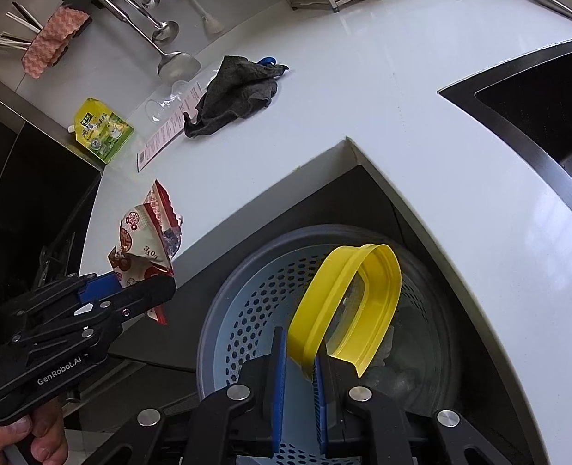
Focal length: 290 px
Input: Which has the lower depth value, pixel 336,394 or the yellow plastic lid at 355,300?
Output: Pixel 336,394.
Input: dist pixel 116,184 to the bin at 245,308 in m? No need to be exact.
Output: 0.42 m.
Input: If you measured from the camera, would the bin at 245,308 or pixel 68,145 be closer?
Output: The bin at 245,308.
